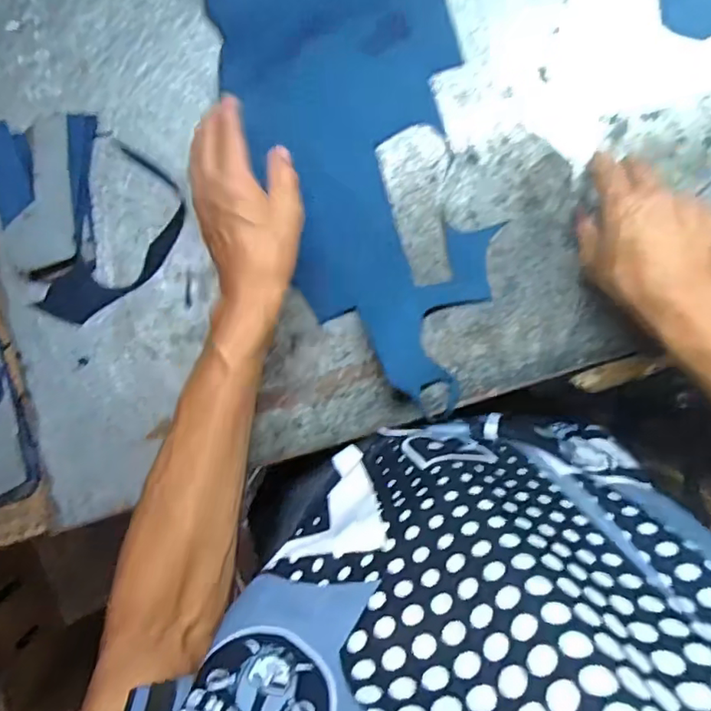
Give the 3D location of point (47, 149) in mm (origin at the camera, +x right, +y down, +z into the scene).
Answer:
(-275, -183, 466)

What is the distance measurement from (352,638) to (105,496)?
0.967ft

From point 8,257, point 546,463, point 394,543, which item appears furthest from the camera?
point 8,257

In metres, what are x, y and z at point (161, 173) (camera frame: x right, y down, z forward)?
(-0.174, -0.163, 0.478)

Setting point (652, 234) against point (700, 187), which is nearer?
point (652, 234)

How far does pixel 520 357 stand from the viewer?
0.484 metres

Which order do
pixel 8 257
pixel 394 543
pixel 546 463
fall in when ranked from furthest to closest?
1. pixel 8 257
2. pixel 546 463
3. pixel 394 543

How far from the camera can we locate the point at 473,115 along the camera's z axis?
49.1 cm

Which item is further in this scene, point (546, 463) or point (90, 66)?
point (90, 66)

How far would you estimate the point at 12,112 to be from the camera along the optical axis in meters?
0.471

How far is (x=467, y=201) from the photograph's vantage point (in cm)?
48.9

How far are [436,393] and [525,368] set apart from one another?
77 mm

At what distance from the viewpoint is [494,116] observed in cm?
49.2

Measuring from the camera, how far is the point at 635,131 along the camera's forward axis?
48.9 cm

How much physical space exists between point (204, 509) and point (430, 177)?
329 mm

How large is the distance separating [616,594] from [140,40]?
0.545m

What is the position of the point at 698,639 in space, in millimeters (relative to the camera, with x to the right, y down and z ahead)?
(142, 118, 253)

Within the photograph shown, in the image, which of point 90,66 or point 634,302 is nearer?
point 634,302

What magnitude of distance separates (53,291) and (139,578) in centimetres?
27.3

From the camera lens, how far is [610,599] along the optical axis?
0.888 ft

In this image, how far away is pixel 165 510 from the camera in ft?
1.123

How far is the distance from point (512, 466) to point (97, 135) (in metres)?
0.440

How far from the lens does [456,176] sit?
0.489 meters
